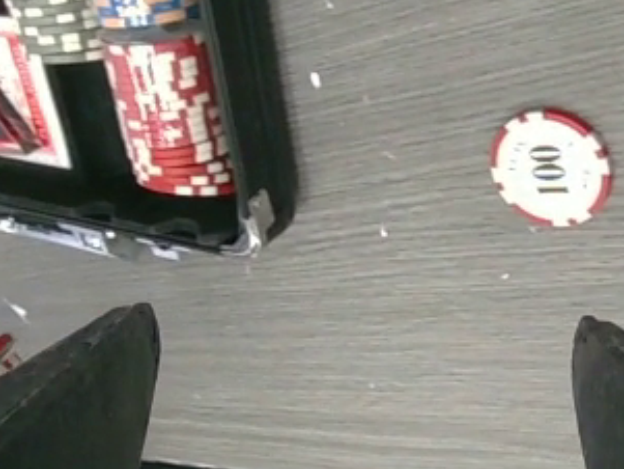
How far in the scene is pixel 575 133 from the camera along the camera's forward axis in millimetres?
270

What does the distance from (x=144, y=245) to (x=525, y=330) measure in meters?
0.176

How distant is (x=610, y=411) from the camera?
0.120m

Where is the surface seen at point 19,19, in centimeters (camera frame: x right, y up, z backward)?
(-10.2, 7.6, -32.3)

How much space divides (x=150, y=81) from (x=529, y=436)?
19.4 centimetres

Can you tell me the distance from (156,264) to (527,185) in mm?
203

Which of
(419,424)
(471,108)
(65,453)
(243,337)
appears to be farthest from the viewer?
(243,337)

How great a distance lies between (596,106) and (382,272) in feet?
0.375

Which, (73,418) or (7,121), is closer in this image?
(73,418)

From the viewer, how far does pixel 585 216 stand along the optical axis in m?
0.282

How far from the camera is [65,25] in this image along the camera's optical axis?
0.320 m

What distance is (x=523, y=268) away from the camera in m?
0.309

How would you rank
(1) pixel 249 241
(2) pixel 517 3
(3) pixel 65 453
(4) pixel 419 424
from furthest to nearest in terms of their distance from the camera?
1. (4) pixel 419 424
2. (1) pixel 249 241
3. (2) pixel 517 3
4. (3) pixel 65 453

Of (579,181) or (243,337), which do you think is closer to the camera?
(579,181)

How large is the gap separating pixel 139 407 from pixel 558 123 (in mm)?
176

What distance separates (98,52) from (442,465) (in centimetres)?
21.8

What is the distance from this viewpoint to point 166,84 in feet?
0.996

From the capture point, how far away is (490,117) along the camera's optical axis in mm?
288

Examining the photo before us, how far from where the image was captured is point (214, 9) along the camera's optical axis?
29.0cm

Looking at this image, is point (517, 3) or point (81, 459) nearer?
point (81, 459)

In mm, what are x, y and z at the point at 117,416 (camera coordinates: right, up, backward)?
(-28, -26, -131)

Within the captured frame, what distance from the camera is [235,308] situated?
41.0 centimetres

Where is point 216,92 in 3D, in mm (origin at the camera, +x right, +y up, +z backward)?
(-32, 49, -311)
